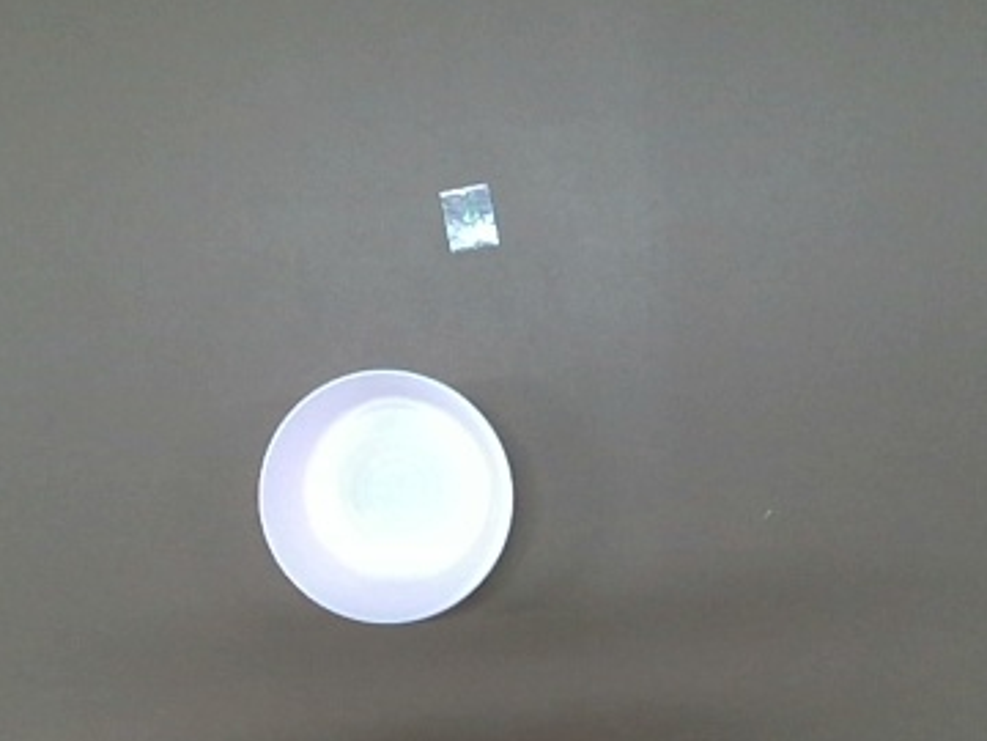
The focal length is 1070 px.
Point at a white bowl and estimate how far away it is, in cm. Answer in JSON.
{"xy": [385, 473], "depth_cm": 54.0}
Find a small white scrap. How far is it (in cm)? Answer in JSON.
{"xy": [470, 212], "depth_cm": 52.3}
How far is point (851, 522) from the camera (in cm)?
53.5
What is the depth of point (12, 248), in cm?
53.7
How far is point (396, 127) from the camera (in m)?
0.52
